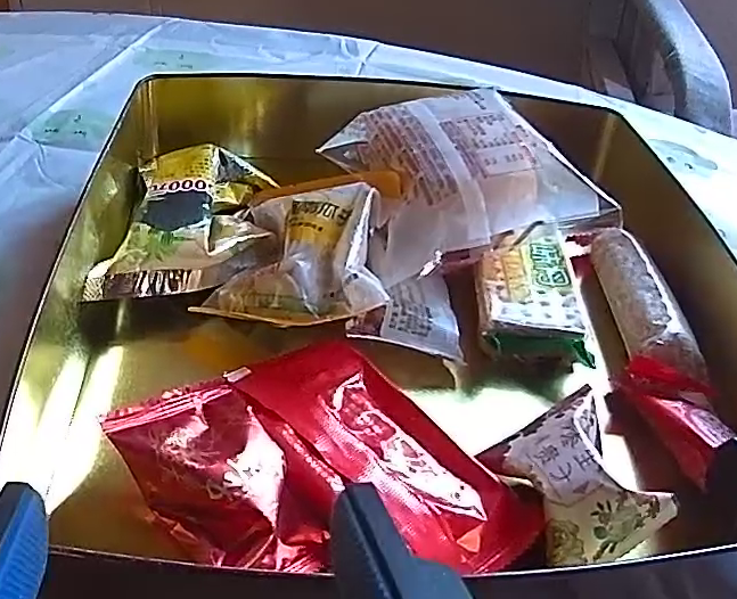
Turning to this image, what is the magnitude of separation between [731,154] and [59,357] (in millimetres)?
493

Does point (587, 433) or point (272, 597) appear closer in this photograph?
point (272, 597)

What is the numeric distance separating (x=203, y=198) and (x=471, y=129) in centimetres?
12.0

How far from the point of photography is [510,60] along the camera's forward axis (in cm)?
139.9

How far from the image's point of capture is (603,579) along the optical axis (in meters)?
0.173

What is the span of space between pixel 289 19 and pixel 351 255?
1.340 meters

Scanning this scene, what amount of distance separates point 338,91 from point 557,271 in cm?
15.1

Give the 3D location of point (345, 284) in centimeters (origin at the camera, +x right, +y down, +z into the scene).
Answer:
(-0.8, -0.5, 25.3)

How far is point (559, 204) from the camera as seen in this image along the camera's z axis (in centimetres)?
27.8

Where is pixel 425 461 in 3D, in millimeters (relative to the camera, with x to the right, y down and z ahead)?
(20, 53, 229)

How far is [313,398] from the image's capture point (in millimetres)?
240

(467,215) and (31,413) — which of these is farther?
(467,215)

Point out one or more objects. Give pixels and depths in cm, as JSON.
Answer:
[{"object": "gold-lined metal tin", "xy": [43, 337], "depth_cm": 20.9}, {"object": "green cracker pack", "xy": [531, 300], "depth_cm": 29.5}]

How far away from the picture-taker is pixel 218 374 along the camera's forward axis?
26.7 centimetres

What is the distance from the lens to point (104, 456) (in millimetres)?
227

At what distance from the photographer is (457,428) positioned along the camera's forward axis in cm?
26.6

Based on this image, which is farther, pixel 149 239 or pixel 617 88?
pixel 617 88

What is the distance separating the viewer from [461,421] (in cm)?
26.8
